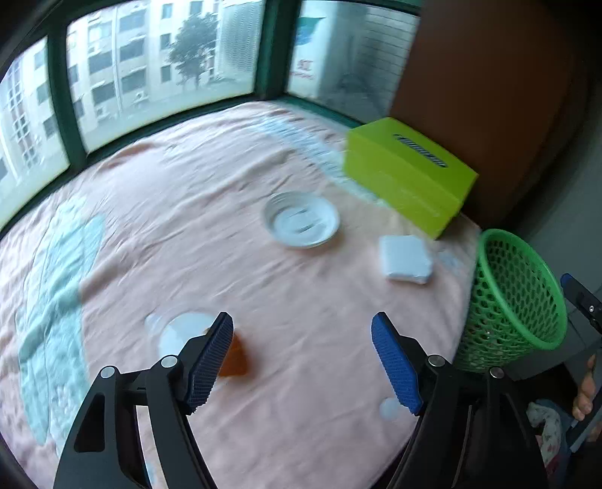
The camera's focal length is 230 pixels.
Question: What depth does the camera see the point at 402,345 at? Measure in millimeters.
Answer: Depth: 82 millimeters.

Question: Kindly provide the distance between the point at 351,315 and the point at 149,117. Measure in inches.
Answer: Just about 25.9 inches.

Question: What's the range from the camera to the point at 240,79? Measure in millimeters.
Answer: Its depth is about 564 millimeters.

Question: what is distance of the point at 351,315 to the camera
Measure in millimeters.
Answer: 233 millimeters.

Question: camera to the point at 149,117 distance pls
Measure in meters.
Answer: The depth is 0.436 meters.

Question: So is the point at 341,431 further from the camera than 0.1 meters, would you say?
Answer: Yes

